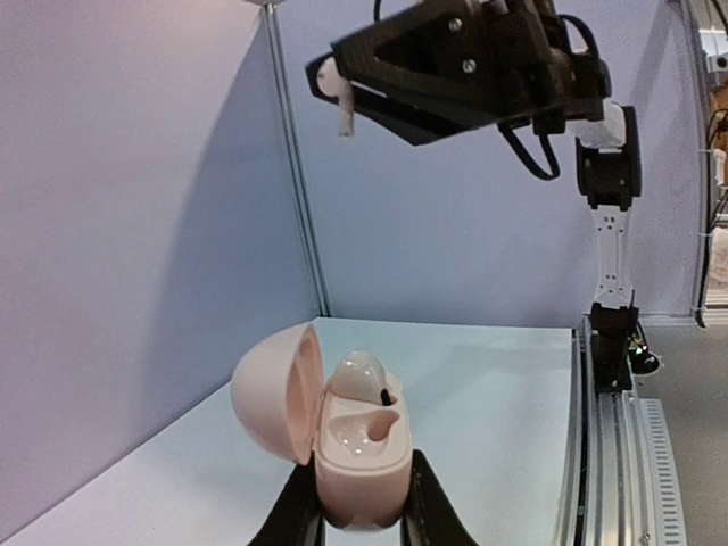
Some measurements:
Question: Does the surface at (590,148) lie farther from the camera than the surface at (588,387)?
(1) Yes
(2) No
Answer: 2

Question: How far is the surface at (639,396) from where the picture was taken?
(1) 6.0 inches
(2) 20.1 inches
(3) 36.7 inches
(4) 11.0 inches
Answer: 2

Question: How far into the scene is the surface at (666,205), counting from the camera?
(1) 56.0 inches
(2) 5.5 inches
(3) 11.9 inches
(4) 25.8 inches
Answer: 4

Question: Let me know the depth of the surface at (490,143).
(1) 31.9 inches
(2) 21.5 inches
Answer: 1

